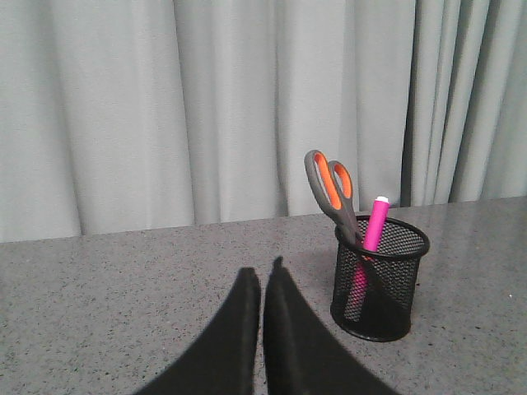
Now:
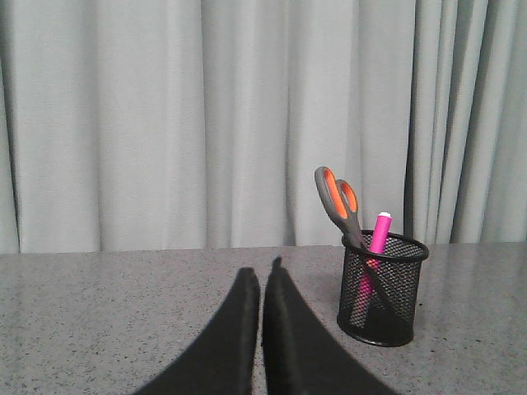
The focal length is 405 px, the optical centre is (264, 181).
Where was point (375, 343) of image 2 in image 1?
[370, 339]
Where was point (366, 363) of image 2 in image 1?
[361, 364]
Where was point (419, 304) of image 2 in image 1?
[417, 284]
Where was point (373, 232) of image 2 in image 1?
[369, 218]
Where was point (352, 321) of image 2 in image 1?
[347, 315]
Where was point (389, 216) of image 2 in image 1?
[386, 200]
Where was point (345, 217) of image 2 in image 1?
[338, 207]
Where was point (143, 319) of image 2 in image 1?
[126, 322]
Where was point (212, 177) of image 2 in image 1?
[196, 149]
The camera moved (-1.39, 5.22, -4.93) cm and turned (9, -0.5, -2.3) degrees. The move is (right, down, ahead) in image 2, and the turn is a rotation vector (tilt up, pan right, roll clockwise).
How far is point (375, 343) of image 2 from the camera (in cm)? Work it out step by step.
Match in image 1: (370, 339)
Lens distortion: small
Corrected for the turn = (370, 339) rotated by (-9, 0.5, 2.3) degrees = (374, 423)
Shift in y = 423 - 343 = 80 px
Pixels from centre = 423 - 181 = 242 px
Depth = (focal length × move down - pixels from centre × move ahead) / shift = (405 × 5.22 - 242 × (-4.93)) / 80 = (2114.1 - (-1193.06)) / 80 = 3307.16 / 80 = 41.3 cm
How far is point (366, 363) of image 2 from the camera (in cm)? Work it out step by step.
Match in image 1: (361, 364)
Lens distortion: small
Corrected for the turn = (361, 364) rotated by (-9, 0.5, 2.3) degrees = (364, 452)
Shift in y = 452 - 363 = 89 px
Pixels from centre = 452 - 181 = 271 px
Depth = (focal length × move down - pixels from centre × move ahead) / shift = (405 × 5.22 - 271 × (-4.93)) / 89 = (2114.1 - (-1336.03)) / 89 = 3450.13 / 89 = 38.8 cm
